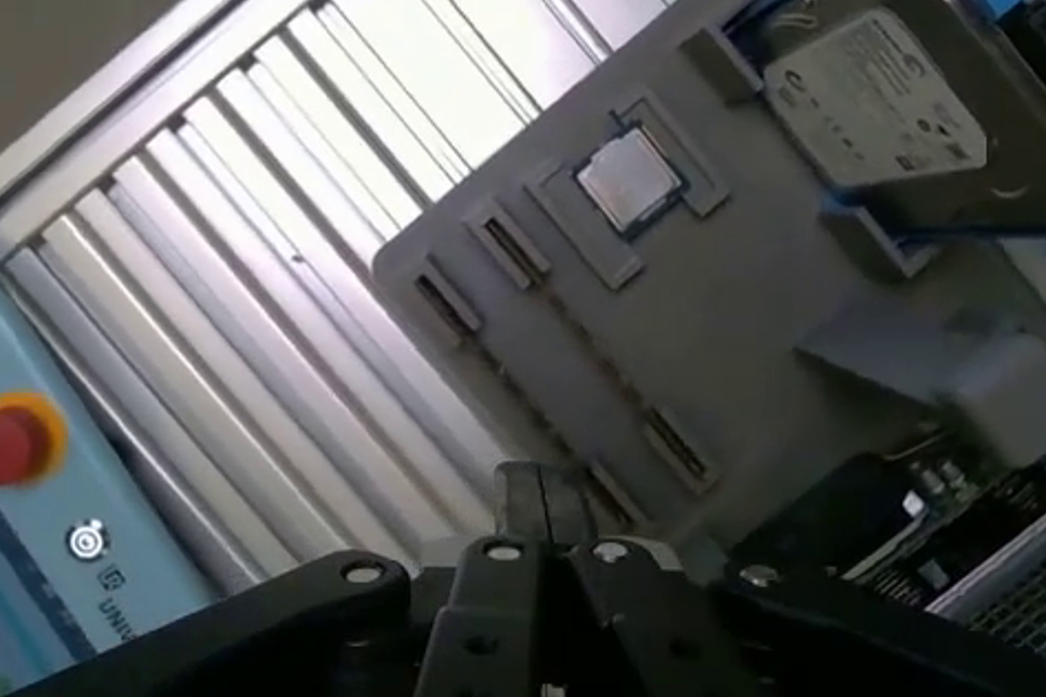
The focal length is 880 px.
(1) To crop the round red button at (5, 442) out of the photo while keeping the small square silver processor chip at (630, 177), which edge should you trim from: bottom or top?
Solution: bottom
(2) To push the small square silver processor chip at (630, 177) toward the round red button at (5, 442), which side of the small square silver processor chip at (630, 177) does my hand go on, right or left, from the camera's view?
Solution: right
